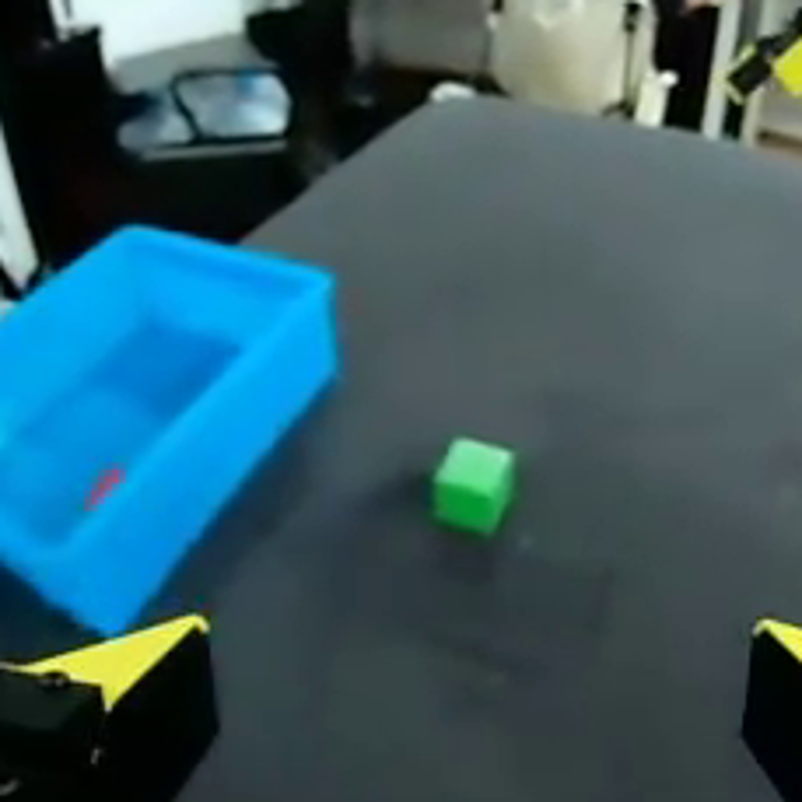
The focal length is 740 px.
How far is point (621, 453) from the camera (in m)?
0.407
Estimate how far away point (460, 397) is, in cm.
44.2
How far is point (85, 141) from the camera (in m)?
1.553
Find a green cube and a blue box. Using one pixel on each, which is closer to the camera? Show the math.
Green cube: at (474, 481), depth ≈ 34.9 cm
Blue box: at (103, 422), depth ≈ 40.6 cm
Comparison: 34.9 < 40.6
Answer: green cube
